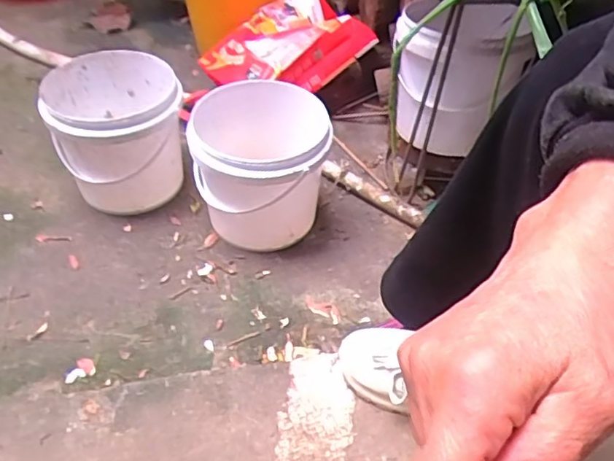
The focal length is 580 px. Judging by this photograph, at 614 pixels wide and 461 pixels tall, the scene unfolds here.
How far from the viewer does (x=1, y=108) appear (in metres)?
1.115

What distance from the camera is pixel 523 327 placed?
19.8 centimetres

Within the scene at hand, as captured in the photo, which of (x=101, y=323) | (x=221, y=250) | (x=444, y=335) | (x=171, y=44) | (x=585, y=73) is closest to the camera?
(x=444, y=335)

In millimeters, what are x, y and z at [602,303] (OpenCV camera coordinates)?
(106, 26, 208)

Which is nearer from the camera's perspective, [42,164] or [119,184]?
[119,184]

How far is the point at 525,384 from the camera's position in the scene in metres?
0.186

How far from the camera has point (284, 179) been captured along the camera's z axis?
2.632ft

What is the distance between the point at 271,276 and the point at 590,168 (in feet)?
2.191

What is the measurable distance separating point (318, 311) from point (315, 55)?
481mm

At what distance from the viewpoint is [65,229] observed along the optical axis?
930mm

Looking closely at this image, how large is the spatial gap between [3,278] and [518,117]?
2.543ft

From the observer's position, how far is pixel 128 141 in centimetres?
83.8

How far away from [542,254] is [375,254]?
0.701m

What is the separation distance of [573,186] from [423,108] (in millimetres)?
656

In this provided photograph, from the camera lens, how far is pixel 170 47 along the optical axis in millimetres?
1274

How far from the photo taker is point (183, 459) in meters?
0.659

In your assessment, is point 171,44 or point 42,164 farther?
point 171,44

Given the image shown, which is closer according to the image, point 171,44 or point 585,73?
point 585,73

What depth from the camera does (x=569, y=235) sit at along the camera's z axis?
0.229 meters

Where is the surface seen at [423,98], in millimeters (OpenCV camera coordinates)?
(175, -199, 872)

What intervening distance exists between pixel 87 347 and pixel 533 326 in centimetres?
72.4

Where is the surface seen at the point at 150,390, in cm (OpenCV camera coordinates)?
(-19.3, 19.8, 71.7)

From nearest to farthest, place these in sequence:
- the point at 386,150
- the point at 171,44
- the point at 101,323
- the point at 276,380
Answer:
the point at 276,380
the point at 101,323
the point at 386,150
the point at 171,44
